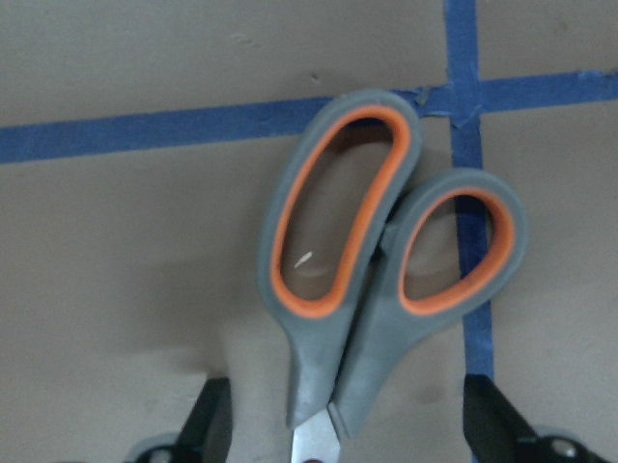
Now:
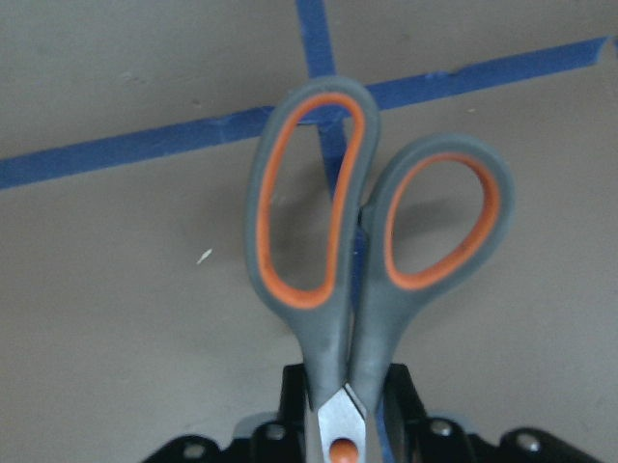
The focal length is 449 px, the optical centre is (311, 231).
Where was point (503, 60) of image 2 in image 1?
out of view
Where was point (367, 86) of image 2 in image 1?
[512, 78]
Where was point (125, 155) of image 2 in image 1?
[225, 131]
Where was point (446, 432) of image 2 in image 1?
on the gripper
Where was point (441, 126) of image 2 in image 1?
[588, 135]
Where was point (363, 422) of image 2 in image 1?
moved
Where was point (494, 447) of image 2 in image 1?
on the gripper
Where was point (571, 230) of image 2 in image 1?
out of view
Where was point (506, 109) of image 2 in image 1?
out of view
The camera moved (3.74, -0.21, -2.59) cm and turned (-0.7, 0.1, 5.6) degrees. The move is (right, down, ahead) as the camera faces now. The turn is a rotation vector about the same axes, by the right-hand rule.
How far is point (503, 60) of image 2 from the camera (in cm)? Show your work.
In image 1: out of view, so can't triangulate
Depth ≈ 17.3 cm
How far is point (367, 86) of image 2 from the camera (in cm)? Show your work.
In image 1: (512, 78)
Lens distortion: small
Corrected for the turn = (512, 78) rotated by (0.7, -0.1, -5.6) degrees = (496, 53)
Disparity in x = 496 - 367 = 129 px
Pixels from centre = 496 - 311 = 185 px
Depth = (focal length × move right - pixels from centre × move ahead) / disparity = (449 × 3.74 - 185 × (-2.59)) / 129 = (1679.26 - (-479.15)) / 129 = 2158.41 / 129 = 16.7 cm
